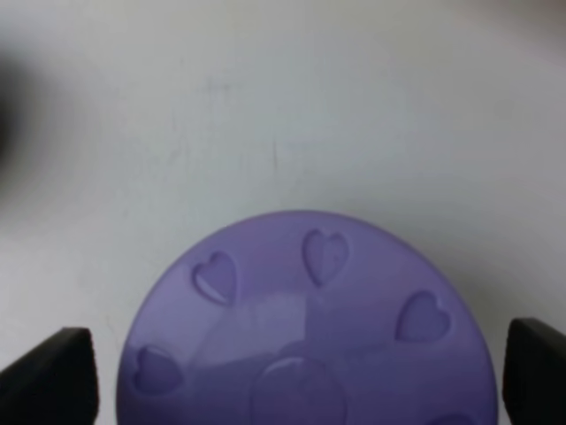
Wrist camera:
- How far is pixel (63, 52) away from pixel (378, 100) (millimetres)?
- 104 millimetres
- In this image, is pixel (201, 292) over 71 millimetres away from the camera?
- yes
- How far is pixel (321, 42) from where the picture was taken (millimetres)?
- 172 millimetres
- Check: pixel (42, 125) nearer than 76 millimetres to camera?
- no
